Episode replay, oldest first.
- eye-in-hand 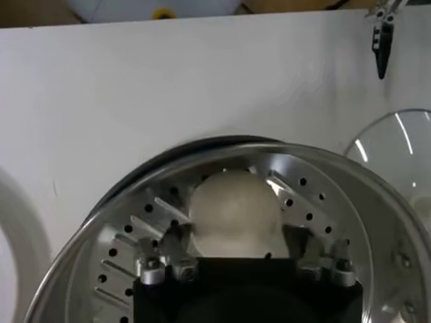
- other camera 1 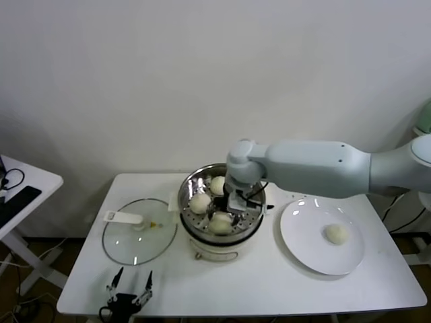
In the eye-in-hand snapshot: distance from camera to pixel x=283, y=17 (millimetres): 385
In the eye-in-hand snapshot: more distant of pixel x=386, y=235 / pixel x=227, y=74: pixel x=227, y=74
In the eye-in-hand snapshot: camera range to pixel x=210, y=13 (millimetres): 784
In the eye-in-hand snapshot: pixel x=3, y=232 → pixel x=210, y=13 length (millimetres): 701
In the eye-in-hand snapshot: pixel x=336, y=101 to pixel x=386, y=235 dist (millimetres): 232
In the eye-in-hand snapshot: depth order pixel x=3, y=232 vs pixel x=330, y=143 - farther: pixel x=330, y=143
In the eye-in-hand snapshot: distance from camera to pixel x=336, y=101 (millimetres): 411
